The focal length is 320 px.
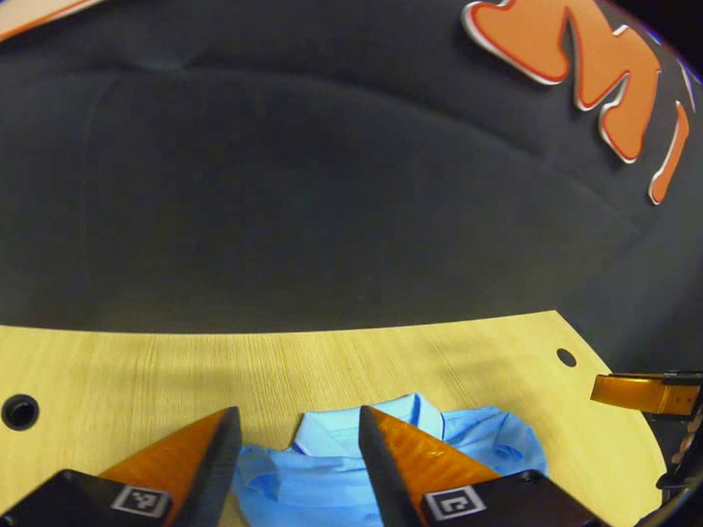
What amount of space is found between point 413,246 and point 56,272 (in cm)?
36.5

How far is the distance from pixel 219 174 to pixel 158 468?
8.30 inches

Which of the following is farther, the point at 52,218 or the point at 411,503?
the point at 52,218

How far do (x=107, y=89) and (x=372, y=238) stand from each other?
0.860ft

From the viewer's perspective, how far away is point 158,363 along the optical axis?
300mm

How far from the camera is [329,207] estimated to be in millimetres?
260

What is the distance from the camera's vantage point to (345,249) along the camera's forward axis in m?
0.299

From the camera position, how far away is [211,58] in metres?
0.139

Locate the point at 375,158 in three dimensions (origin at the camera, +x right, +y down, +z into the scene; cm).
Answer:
(2.1, -9.5, 23.9)

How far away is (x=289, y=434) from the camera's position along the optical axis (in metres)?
0.273

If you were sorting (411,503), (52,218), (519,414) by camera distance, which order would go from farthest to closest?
(519,414) → (52,218) → (411,503)

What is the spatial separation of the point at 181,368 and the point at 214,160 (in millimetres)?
266

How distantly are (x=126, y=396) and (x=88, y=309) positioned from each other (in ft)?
0.393

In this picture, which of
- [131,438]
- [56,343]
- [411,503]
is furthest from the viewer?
[56,343]

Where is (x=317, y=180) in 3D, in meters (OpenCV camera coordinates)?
(-0.025, -0.074, 0.238)

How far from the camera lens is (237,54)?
0.142 metres

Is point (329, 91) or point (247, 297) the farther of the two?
point (247, 297)

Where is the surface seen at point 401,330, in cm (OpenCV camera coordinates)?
(7.9, 11.5, 46.7)

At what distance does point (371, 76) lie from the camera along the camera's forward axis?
0.597 feet

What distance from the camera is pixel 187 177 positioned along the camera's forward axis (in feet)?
0.659

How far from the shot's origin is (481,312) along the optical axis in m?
0.510

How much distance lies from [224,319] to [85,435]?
22.7 cm
